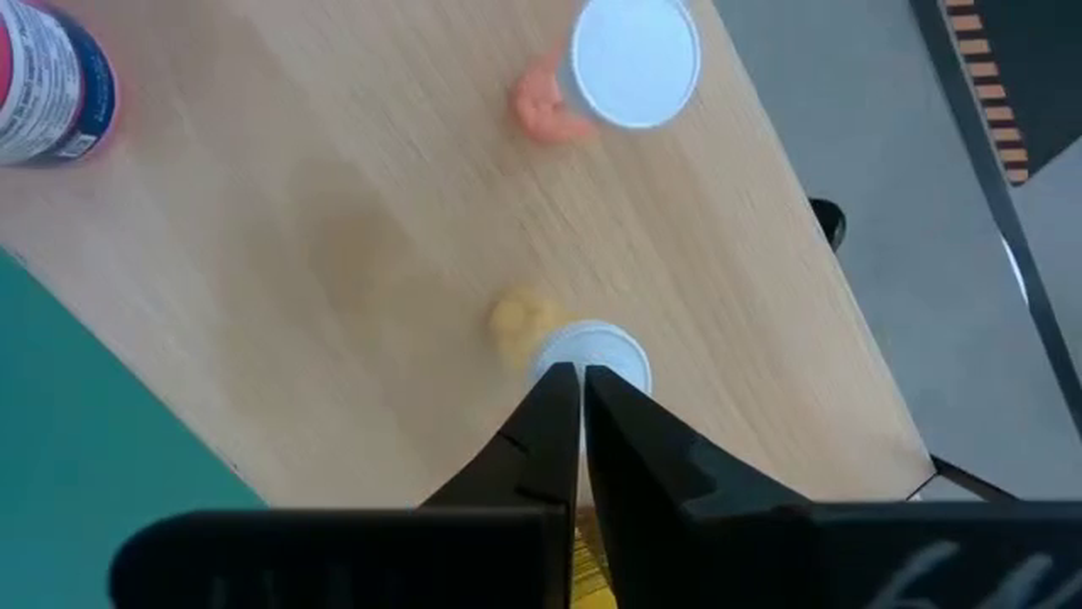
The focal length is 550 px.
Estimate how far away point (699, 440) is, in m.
0.073
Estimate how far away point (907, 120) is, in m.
1.346
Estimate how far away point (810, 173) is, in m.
1.307
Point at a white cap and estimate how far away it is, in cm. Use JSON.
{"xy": [629, 68], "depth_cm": 10.0}
